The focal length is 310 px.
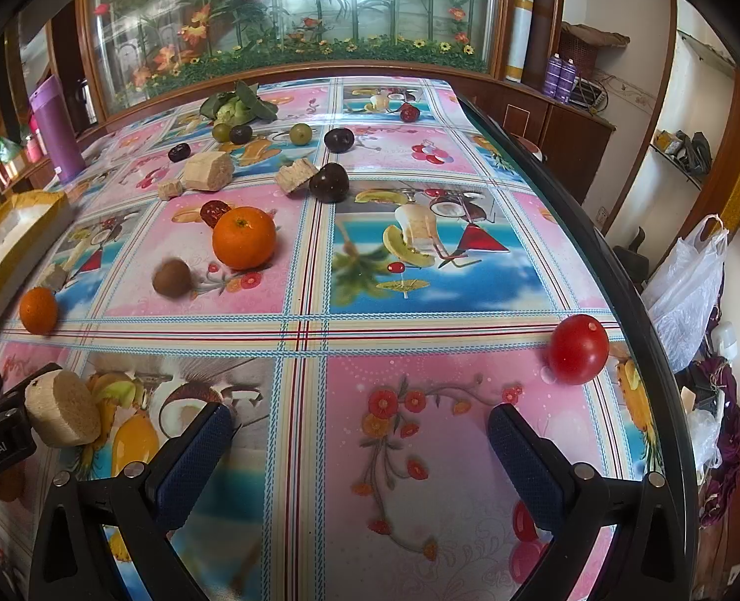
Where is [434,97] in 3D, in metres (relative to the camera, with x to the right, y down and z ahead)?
(0.102, -0.313, 0.384)

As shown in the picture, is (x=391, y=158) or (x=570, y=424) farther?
(x=391, y=158)

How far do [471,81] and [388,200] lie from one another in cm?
119.8

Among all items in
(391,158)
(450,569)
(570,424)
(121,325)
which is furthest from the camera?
(391,158)

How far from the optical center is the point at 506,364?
0.13 m

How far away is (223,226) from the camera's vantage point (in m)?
0.14

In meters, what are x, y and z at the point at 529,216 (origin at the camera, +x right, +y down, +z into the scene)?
(0.124, -0.066, 0.207)

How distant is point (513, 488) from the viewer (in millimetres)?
91

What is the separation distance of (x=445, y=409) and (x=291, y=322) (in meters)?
0.08

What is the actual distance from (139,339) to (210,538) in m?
0.11

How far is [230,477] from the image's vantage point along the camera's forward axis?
0.09 m

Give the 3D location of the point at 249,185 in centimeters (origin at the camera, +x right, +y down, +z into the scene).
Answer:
(-9.6, -9.4, 21.9)

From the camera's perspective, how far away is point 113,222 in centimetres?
19.8

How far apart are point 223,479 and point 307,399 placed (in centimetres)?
4.7

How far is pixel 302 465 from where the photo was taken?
0.321ft

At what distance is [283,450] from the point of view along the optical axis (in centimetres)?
10.1

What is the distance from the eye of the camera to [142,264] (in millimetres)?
163

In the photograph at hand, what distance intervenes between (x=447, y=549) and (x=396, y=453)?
0.140 feet

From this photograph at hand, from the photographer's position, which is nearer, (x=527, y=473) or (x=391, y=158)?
(x=527, y=473)

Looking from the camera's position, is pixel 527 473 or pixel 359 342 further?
pixel 359 342

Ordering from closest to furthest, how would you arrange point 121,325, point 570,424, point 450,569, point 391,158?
point 450,569 → point 570,424 → point 121,325 → point 391,158

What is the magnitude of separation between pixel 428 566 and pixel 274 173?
273 mm

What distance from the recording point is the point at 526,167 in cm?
26.2
